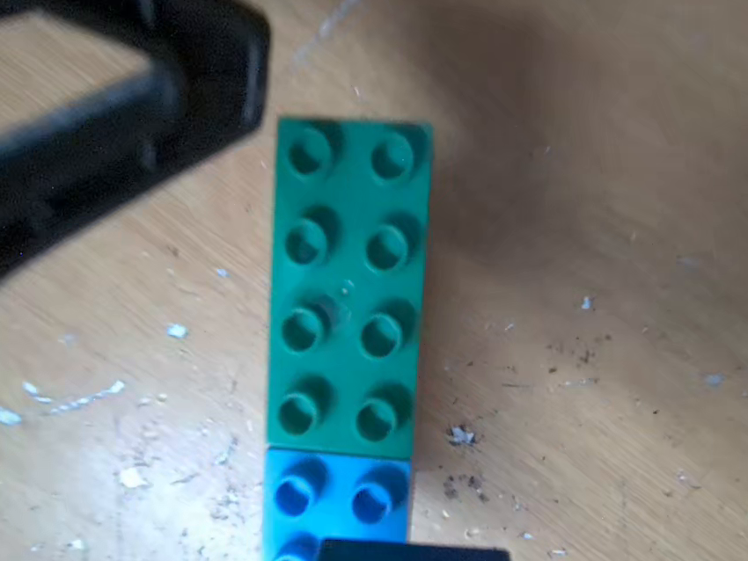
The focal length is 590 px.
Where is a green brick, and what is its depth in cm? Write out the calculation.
Position in the image: (354, 171)
Endpoints: (272, 282), (422, 292)
Size in pixels = √((422 − 272)² + (292 − 282)²) = 150 px
True size ≈ 3.1 cm
Depth = focal length × true size ÷ size in pixels = 590 × 3.1 ÷ 150 = 12.2 cm
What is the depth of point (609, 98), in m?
0.180
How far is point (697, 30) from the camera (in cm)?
17.6
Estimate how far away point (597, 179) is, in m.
0.183
